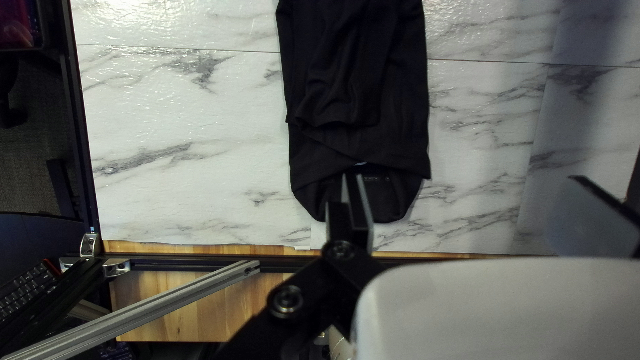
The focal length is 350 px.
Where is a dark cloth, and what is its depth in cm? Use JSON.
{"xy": [352, 40], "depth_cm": 41.4}
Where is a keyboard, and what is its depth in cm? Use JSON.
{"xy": [27, 285], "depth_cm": 70.5}
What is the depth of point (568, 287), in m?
0.073
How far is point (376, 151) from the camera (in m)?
0.450
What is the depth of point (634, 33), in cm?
45.6
